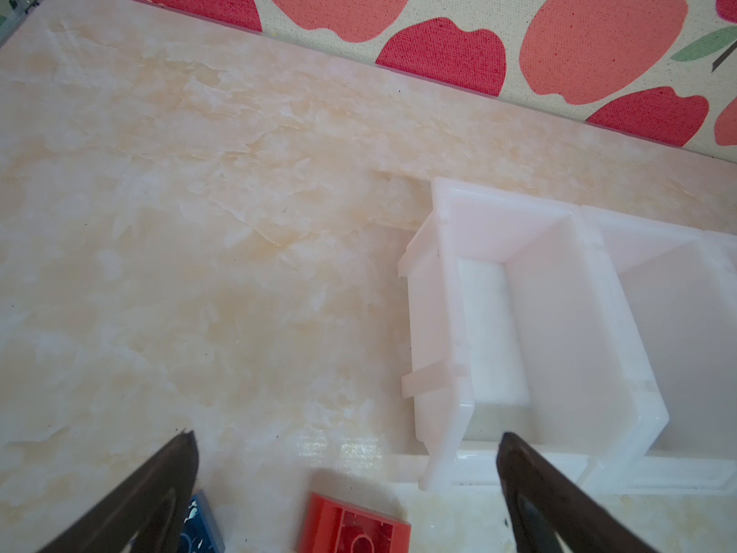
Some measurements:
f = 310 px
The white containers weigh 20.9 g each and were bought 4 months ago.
1. What is the depth value of the red brick at (353, 526), in cm? Round it.
about 18 cm
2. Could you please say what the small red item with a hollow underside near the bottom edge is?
A toy building brick
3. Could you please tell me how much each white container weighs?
20.9 g
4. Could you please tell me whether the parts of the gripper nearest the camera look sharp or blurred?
The gripper tips at the bottom of the photo look dark and blurred.
5. Which has the lower depth value, the point at (210, 133) or the point at (176, 329)?
the point at (176, 329)
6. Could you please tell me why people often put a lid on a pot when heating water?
A lid keeps the heat in, so the water boils sooner.
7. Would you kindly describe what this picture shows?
A gripper's two dark fingers reach over a pale marbled surface with white open containers, a red toy brick, part of a blue object and a fruit-patterned material along the top edge.
